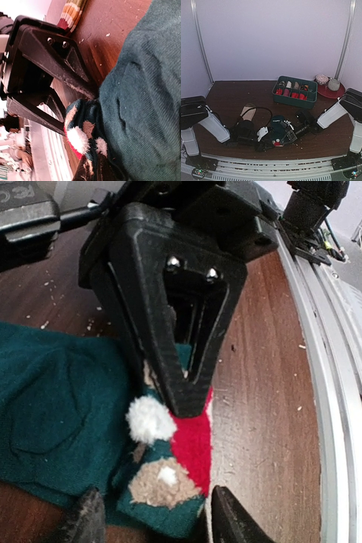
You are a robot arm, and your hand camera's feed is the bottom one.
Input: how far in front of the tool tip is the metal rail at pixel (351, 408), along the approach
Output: 5.9 centimetres
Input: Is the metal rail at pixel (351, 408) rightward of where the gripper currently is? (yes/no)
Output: yes
